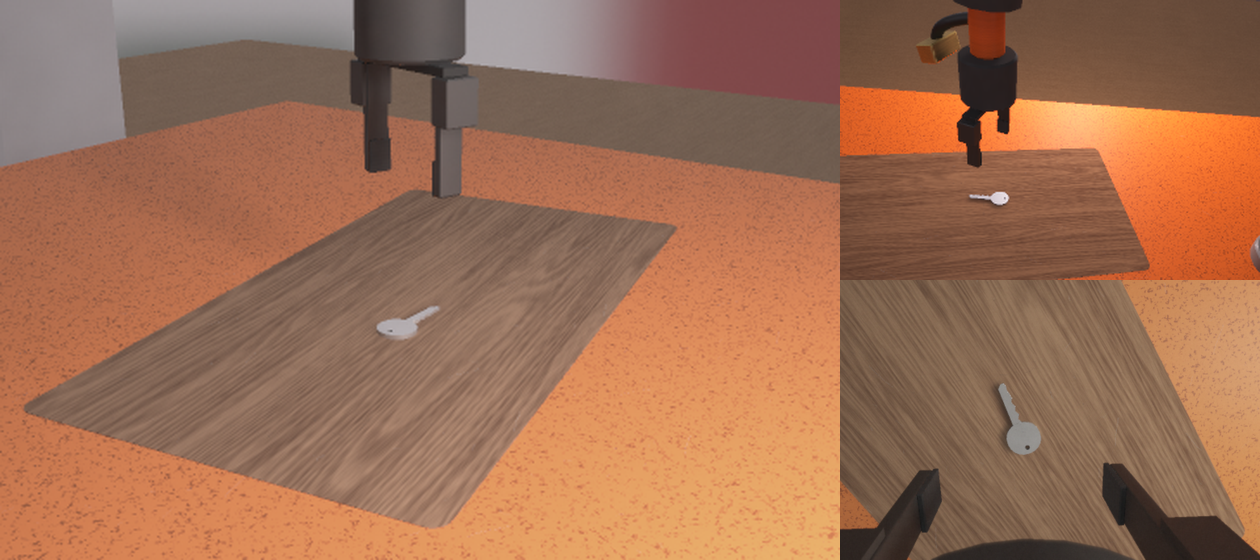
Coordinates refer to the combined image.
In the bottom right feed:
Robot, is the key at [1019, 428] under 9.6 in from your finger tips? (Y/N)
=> Y
